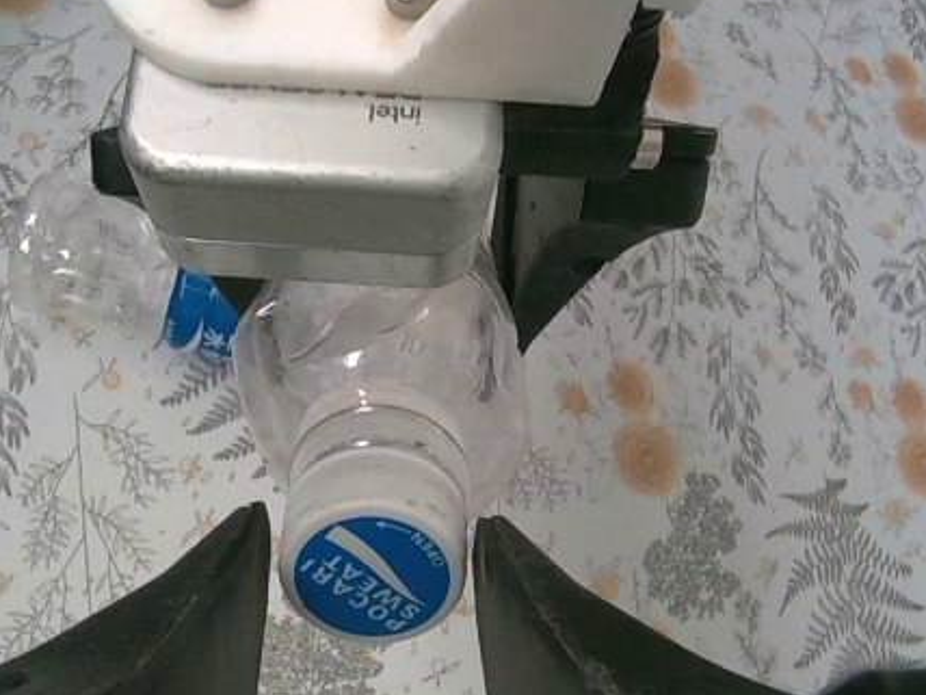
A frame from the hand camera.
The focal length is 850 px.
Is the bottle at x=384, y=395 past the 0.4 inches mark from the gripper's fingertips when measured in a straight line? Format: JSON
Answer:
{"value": true}
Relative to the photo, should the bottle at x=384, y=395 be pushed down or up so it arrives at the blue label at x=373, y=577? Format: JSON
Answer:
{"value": "down"}
